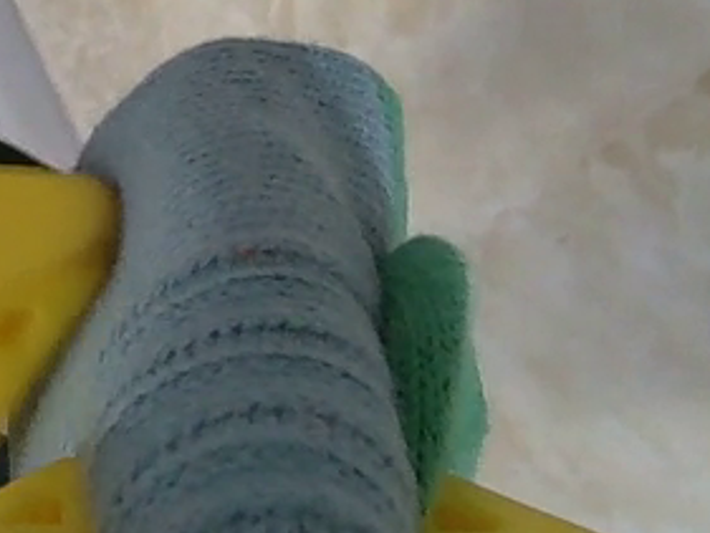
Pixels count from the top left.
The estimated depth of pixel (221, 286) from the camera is 7.8 centimeters.
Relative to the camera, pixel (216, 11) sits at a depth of 38.3 centimeters.
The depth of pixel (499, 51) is 25.6 centimeters.
